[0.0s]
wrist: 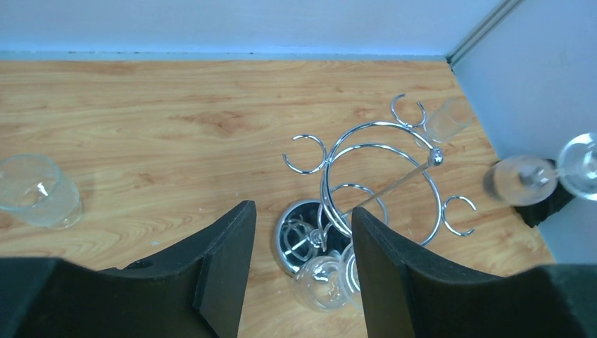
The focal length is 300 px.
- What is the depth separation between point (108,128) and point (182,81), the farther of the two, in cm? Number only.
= 8.0
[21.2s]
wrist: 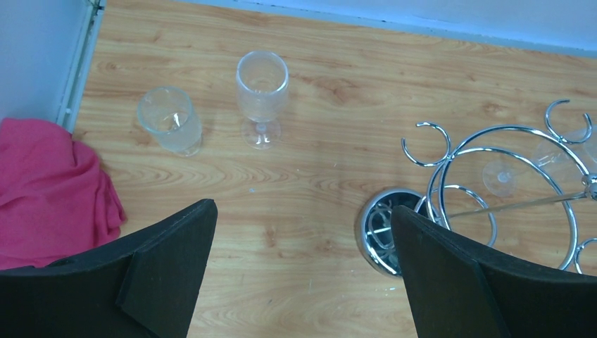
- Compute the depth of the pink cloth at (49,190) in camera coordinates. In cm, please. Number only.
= 39.4
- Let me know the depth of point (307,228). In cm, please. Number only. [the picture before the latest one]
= 51.7
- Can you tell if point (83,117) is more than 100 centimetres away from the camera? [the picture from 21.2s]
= nope
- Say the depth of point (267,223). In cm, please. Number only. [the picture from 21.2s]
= 48.1
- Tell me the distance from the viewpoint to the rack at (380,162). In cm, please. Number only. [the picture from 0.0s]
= 65.0
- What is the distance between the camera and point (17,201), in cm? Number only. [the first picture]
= 37.7
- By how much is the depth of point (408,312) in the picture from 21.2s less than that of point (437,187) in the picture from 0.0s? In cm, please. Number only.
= 20.0
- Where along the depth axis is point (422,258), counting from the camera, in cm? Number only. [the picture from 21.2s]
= 10.9
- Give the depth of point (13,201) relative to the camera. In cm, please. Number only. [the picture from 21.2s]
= 38.6
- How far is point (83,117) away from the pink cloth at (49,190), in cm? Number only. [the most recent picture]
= 14.4
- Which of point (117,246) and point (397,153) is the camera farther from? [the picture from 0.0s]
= point (397,153)
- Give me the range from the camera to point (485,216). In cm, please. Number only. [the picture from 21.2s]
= 53.4
